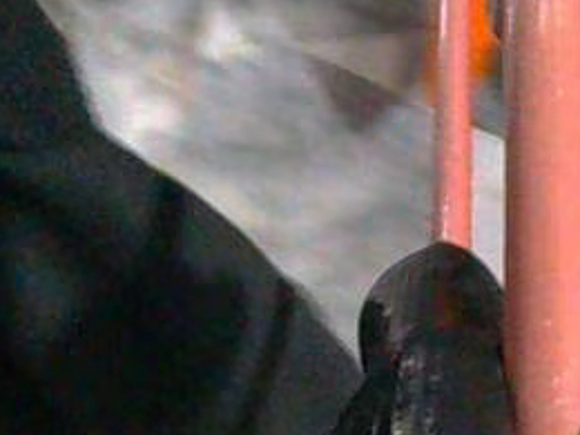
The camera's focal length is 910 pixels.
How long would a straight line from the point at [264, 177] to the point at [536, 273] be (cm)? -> 86.9
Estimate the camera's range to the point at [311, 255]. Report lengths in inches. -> 34.6
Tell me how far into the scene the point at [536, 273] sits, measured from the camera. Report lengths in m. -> 0.070
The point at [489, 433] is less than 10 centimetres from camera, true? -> Yes.
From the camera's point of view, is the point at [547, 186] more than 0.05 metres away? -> Yes.
